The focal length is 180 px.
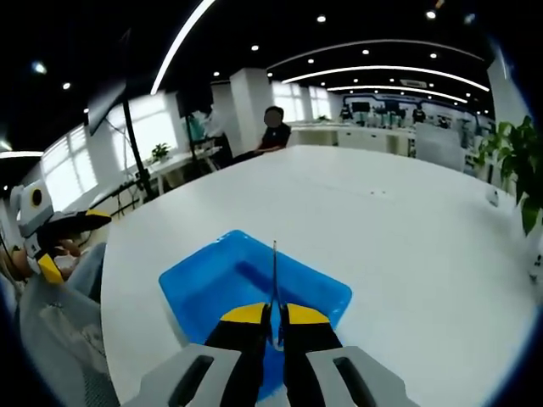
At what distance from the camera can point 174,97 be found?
9.467 ft

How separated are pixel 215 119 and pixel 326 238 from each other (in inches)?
97.88

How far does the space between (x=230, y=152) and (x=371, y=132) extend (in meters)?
1.963

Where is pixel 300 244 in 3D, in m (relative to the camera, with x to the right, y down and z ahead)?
(0.041, 0.041, 0.269)

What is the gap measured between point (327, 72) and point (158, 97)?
4.196 meters

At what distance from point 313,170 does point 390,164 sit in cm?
33.8

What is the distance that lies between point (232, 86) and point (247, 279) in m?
4.272

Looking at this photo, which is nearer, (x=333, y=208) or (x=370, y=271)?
(x=370, y=271)

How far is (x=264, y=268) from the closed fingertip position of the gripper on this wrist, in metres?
0.081

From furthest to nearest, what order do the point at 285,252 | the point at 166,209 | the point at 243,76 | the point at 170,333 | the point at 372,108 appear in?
the point at 372,108
the point at 243,76
the point at 166,209
the point at 285,252
the point at 170,333

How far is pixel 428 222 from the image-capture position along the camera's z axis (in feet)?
0.822

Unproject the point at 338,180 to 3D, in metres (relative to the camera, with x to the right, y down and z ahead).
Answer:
(0.184, -0.107, 0.483)

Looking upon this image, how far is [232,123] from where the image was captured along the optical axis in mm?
3859

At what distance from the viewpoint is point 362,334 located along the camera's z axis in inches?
5.21

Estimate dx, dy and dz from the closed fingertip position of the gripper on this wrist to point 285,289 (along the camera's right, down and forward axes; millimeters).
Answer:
(9, 18, 63)

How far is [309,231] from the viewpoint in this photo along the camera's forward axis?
0.295 metres

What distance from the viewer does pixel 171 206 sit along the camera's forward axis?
0.503 metres

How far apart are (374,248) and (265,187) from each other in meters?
0.344

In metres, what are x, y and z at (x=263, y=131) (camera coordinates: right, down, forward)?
(-0.219, -1.796, 3.451)

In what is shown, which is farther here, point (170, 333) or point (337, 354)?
point (170, 333)

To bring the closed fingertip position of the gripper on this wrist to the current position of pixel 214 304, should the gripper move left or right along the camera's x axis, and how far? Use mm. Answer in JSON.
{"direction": "left", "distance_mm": 75}

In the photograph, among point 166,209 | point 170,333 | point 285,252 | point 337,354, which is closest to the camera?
point 337,354

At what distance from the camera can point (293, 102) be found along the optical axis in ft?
14.988

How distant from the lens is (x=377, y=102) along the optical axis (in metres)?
3.906

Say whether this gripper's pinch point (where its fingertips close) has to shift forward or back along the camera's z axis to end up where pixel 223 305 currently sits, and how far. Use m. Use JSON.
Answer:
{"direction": "forward", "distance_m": 0.060}

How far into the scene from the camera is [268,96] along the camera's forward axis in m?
3.249

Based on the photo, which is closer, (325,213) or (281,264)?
(281,264)
